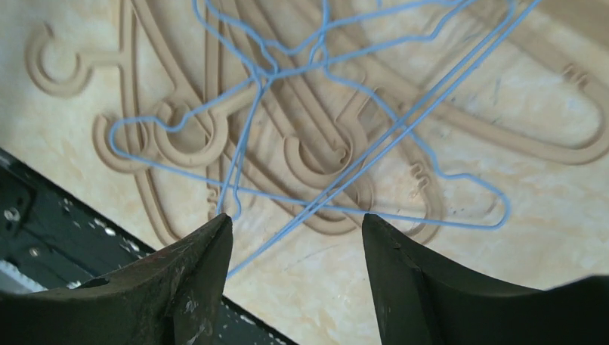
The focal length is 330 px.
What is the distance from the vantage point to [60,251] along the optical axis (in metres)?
0.39

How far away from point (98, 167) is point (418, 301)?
39.4 centimetres

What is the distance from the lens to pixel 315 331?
1.174 ft

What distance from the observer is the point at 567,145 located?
297 mm

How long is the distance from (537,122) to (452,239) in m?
0.14

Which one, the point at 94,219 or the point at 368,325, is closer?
the point at 368,325

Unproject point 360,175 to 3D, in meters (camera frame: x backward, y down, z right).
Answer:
(-0.328, 0.003, 0.057)

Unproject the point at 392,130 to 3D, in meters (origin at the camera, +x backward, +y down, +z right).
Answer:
(-0.318, -0.041, 0.086)

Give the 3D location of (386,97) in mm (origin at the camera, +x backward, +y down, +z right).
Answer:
(-315, -72, 79)

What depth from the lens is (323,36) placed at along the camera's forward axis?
1.038 ft

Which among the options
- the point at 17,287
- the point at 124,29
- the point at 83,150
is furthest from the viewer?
the point at 17,287

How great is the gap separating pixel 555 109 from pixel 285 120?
25.4cm

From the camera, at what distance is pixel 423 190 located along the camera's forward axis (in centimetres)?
32.1

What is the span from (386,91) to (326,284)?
20.7cm

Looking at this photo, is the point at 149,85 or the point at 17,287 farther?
the point at 17,287

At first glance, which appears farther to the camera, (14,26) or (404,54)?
(14,26)

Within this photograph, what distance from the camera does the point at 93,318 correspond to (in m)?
0.05

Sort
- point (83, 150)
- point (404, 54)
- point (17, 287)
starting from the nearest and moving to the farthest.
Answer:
point (404, 54) < point (83, 150) < point (17, 287)

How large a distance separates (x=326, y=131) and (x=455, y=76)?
0.13 m

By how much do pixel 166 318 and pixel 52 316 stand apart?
0.03m

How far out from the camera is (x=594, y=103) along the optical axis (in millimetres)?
290

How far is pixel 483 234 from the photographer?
12.55 inches

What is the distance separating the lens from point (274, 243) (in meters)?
0.35
